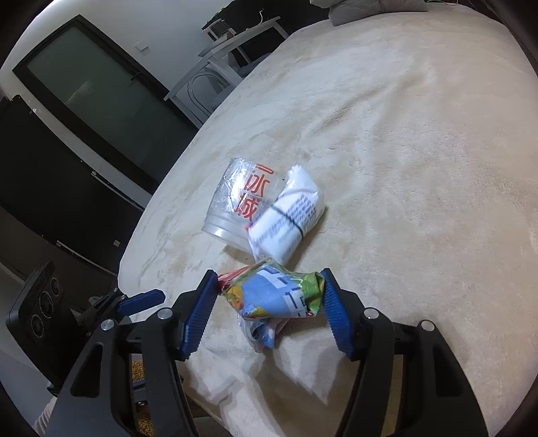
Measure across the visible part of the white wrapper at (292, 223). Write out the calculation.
True size ≈ 3.5 cm
Edges: (269, 207), (306, 233)
Apparent size = √((306 − 269)² + (233 − 207)²) = 45 px
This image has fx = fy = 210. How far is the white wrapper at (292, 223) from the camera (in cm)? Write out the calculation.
Distance = focal length × true size ÷ apparent size = 210 × 3.5 ÷ 45 = 16.3 cm
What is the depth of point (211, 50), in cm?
71.0
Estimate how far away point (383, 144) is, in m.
0.172
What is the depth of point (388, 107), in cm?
18.4
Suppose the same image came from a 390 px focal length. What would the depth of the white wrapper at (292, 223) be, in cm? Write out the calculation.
Distance = focal length × true size ÷ apparent size = 390 × 3.5 ÷ 45 = 30.3 cm
